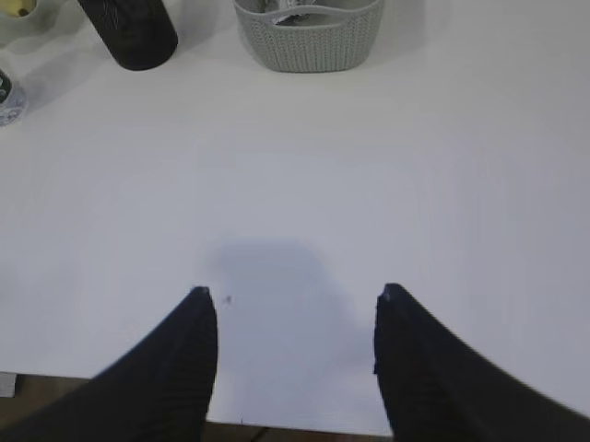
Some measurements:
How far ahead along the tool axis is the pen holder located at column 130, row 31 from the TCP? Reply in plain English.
Only counting the approach direction, the pen holder located at column 130, row 31 is forward of the fingertip plane by 41.7 centimetres.
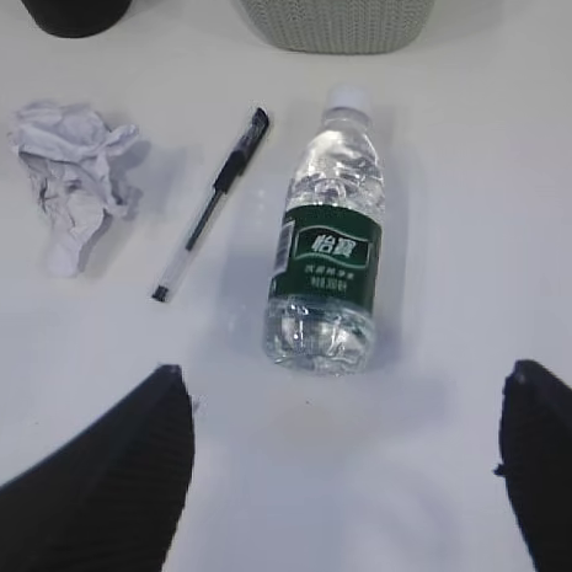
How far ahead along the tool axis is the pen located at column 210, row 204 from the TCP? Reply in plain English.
Only counting the approach direction, the pen located at column 210, row 204 is forward of the fingertip plane by 27.9 centimetres.
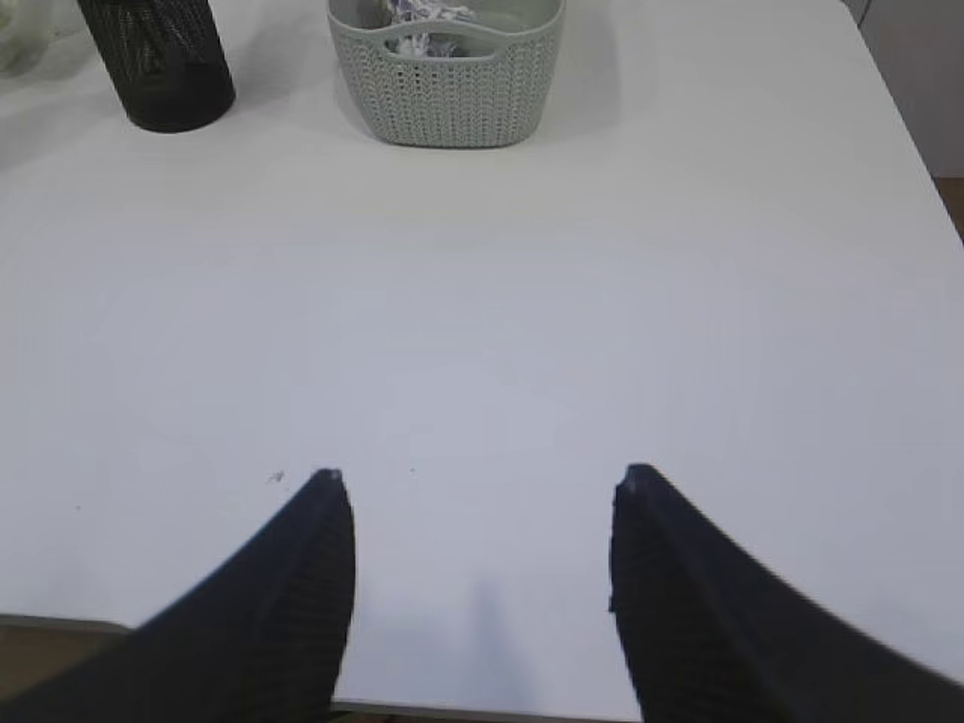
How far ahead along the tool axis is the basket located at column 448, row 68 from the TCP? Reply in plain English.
Only counting the approach direction, the basket located at column 448, row 68 is forward of the fingertip plane by 38.2 centimetres.
